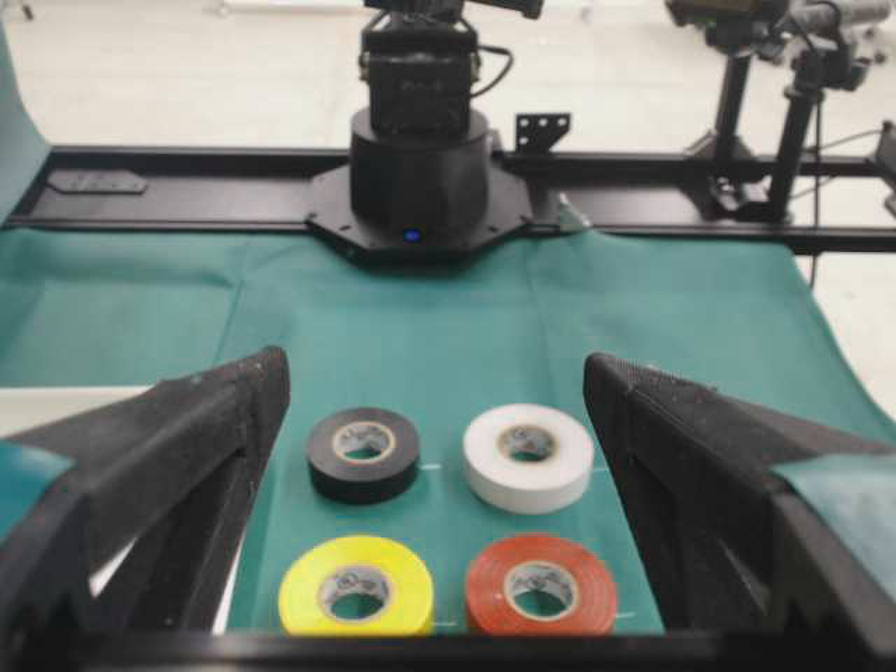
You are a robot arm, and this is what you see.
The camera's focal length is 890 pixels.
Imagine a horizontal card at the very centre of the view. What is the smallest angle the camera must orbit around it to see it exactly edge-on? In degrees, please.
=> 33
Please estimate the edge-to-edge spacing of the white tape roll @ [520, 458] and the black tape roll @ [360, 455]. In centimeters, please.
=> 2.7
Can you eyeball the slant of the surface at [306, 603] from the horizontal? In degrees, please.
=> 7
